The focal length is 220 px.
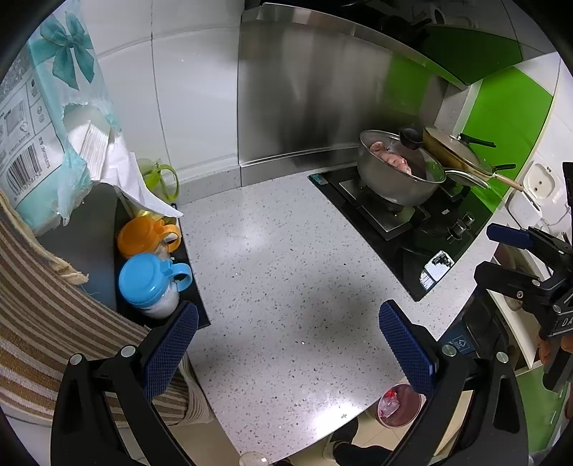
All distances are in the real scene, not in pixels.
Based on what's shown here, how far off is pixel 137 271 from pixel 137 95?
0.302 meters

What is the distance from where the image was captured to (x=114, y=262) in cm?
27.2

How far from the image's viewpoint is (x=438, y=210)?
56.7 cm

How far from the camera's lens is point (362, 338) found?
0.331 metres

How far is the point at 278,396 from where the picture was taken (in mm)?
263

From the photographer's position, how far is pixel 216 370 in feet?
0.908

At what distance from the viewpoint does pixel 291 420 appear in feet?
0.791

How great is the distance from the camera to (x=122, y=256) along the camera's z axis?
29.5 centimetres

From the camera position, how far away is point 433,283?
0.400 m

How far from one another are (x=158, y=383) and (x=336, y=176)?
1.991ft

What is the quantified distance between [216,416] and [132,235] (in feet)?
1.025

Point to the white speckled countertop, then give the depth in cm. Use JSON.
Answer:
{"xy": [272, 258], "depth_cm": 41.3}

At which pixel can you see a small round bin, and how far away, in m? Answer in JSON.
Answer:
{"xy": [403, 408], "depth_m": 0.680}

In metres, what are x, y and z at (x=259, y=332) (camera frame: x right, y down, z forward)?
(-0.046, 0.140, 0.324)

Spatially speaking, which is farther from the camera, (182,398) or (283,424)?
(283,424)

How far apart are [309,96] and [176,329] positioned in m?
0.523

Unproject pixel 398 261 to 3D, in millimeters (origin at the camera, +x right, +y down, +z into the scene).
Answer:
(235, 39, 430)

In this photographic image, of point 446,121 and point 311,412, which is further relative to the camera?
point 446,121

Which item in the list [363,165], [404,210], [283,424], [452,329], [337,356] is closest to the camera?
[283,424]
